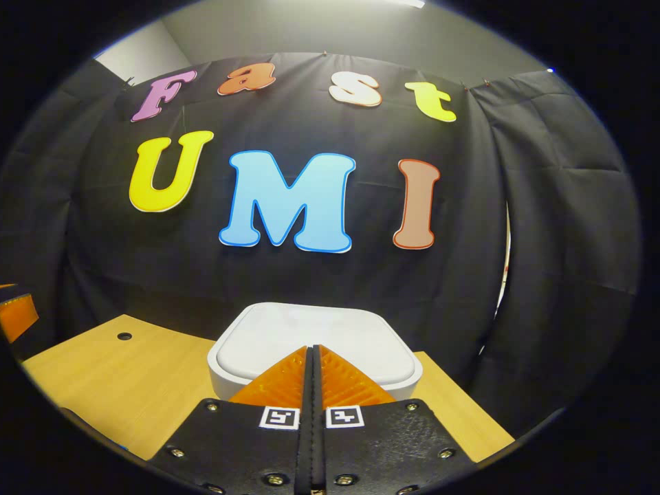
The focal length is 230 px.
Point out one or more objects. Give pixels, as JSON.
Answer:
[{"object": "bin", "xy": [302, 323]}]

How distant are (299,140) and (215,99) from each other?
0.38 m

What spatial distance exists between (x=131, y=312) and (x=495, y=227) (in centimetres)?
130.0

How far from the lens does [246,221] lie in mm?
522

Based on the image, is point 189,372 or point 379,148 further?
point 379,148

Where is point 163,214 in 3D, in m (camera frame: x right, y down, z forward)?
(-0.478, -0.115, 0.493)

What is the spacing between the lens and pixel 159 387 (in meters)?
0.26

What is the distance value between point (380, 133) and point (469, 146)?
1.171ft

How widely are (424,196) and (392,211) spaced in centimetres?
12.3

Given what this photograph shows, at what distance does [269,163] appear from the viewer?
0.52 meters

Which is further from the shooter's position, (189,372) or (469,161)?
(469,161)

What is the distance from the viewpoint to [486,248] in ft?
2.00

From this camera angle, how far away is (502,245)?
602 mm

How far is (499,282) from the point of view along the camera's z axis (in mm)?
610

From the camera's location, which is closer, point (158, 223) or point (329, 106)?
point (158, 223)

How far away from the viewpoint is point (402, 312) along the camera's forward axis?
0.63m

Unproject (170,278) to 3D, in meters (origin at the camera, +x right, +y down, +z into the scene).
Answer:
(-0.465, 0.101, 0.511)

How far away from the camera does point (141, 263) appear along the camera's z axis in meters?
0.49
